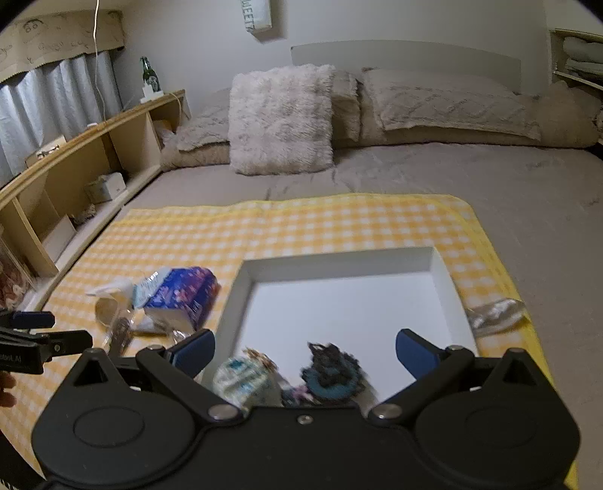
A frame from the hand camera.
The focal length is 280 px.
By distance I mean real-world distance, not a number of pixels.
[request] I'm wondering how far the spot at pixel <278, 56> is from the spot at pixel <375, 189>. Tell me briefly.
[reply] 873 mm
[request] Report the depth value at the spot at pixel <391, 105>. Answer in a sentence.
[reply] The spot at pixel <391, 105> sits about 834 mm away.
[request] Report the depth value at the spot at pixel <141, 257>. Answer in a sentence.
[reply] The spot at pixel <141, 257> sits about 586 mm away.
[request] Out of the spot at pixel <375, 189> and the spot at pixel <278, 56>, which is closer in? Answer in a sentence.
[reply] I'd say the spot at pixel <375, 189>.
[request] Is the gap between the camera and the spot at pixel <228, 209> smaller than 340 mm? Answer yes or no.
[reply] no
[request] If I'm looking through this camera, how far away is the spot at pixel <128, 161>? Answer in a sentence.
[reply] I'd say 1028 mm.
[request] Please compute the straight-line distance between the spot at pixel <141, 257> and the spot at pixel <228, 209>. Tell me briefly.
[reply] ~258 mm
